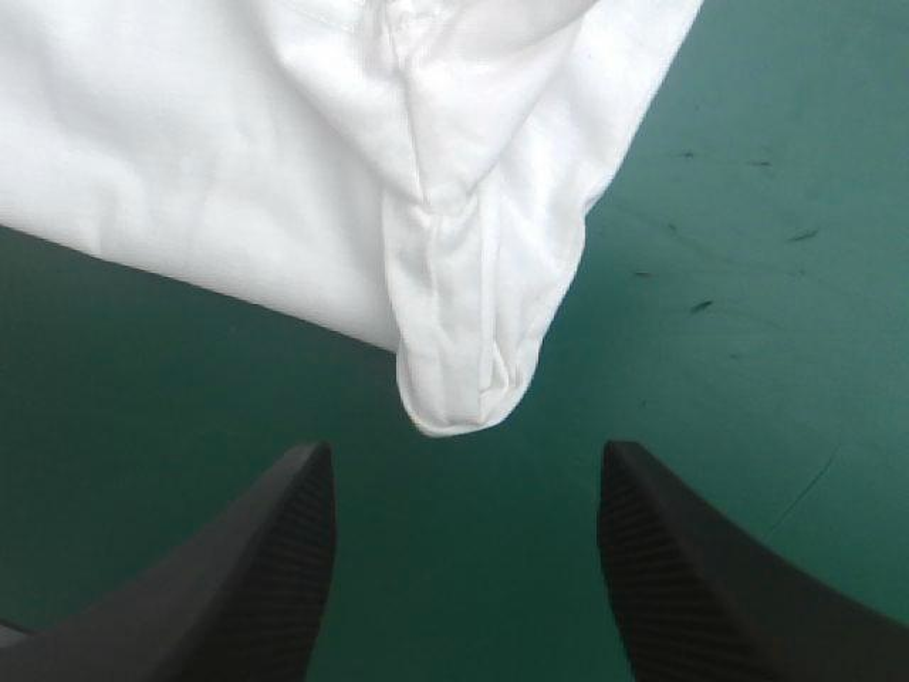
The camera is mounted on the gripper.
<question>With respect to the gripper, is the white fabric at (379, 171) located on the left or on the right?
A. right B. left</question>
<answer>B</answer>
<question>State the up/down offset of the white fabric at (379, 171) from the gripper's pointing line in the end effector's frame.
A. down: 1.6 inches B. up: 1.6 inches</question>
<answer>B</answer>
<question>How far forward is the white fabric at (379, 171), measured from the fingertips along where the gripper points?
A. 3.5 inches B. 5.5 inches C. 2.2 inches</question>
<answer>A</answer>
